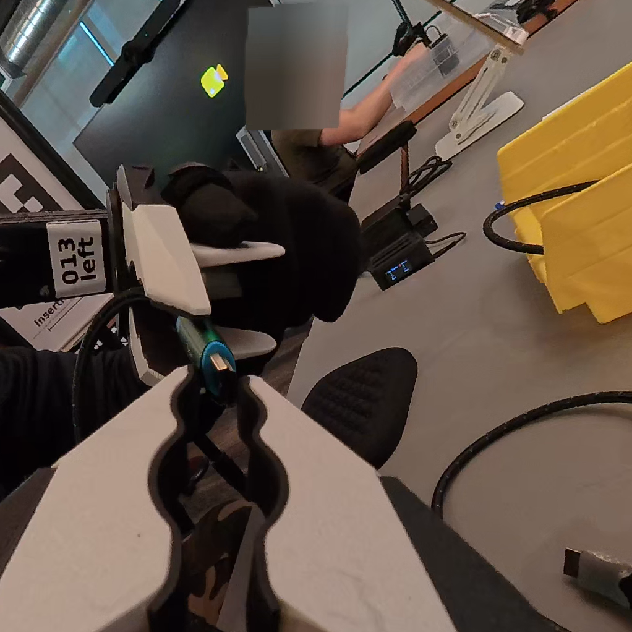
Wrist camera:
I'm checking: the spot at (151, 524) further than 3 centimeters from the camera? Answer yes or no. yes
